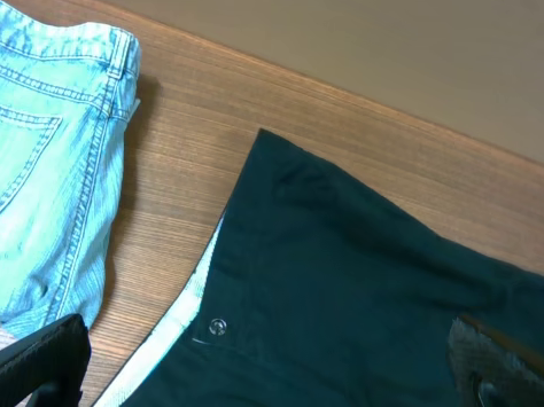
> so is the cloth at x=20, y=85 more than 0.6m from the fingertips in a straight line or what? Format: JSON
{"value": false}
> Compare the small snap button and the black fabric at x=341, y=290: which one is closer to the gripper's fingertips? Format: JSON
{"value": "small snap button"}
